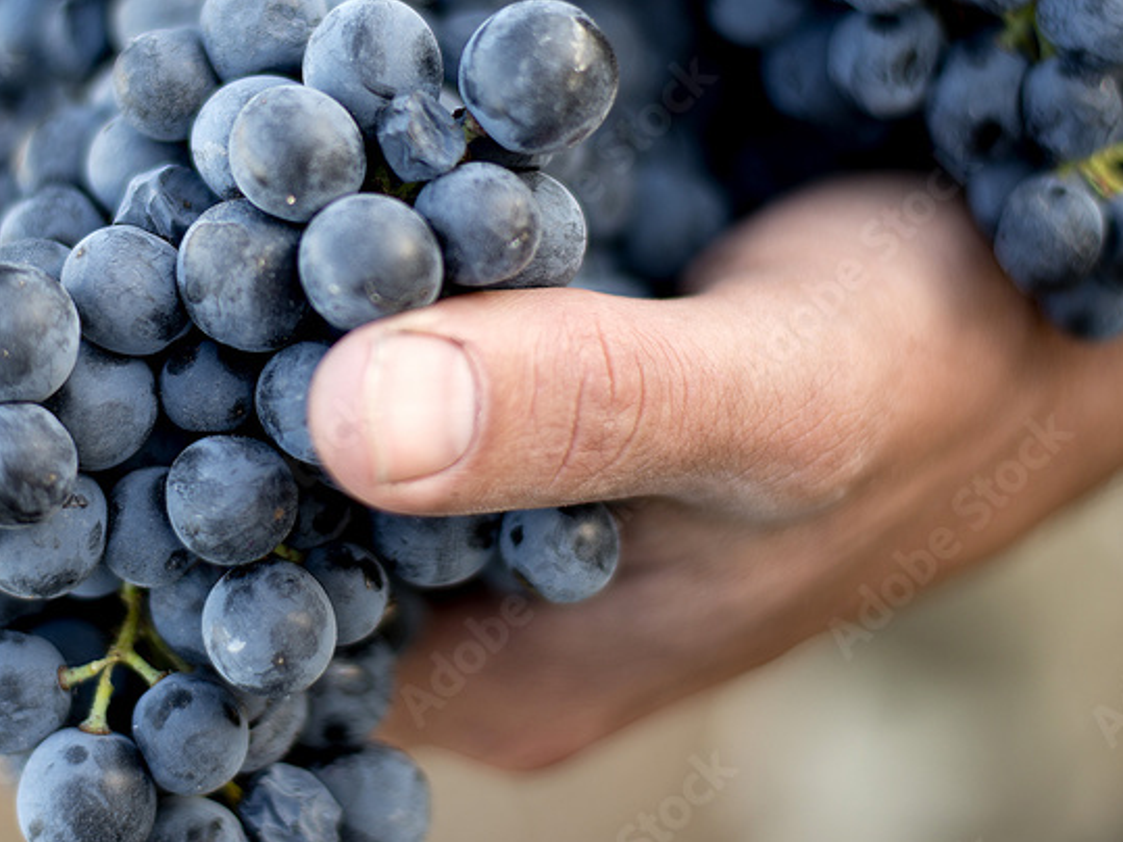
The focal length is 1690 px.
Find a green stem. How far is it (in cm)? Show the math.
Pixel: (117, 657)
Edge pixels: (82, 728), (146, 592)
Size in the image = √((146 − 82)² + (728 − 592)²) = 150 px
True size ≈ 1.5 cm
Distance from the camera = focal length × true size / size in the image = 1690 × 1.5 / 150 = 16.9 cm
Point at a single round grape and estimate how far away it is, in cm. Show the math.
Pixel: (538, 76)
Edge pixels: (459, 82), (617, 71)
Size in the image = √((617 − 459)² + (82 − 71)²) = 158 px
True size ≈ 1.4 cm
Distance from the camera = focal length × true size / size in the image = 1690 × 1.4 / 158 = 15.0 cm
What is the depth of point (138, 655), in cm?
17.3
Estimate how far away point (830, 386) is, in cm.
18.8
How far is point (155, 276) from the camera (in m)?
0.159
